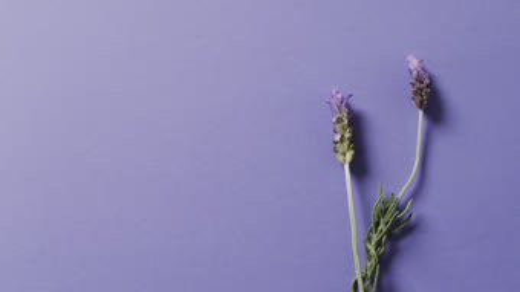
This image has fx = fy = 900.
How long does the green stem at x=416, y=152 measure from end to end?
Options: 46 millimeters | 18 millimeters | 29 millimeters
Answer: 46 millimeters
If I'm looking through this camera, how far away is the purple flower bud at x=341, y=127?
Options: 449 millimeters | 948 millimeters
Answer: 449 millimeters
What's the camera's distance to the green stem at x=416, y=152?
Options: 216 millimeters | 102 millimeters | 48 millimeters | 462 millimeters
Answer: 462 millimeters
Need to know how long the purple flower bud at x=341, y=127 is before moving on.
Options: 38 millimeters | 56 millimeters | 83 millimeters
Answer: 38 millimeters
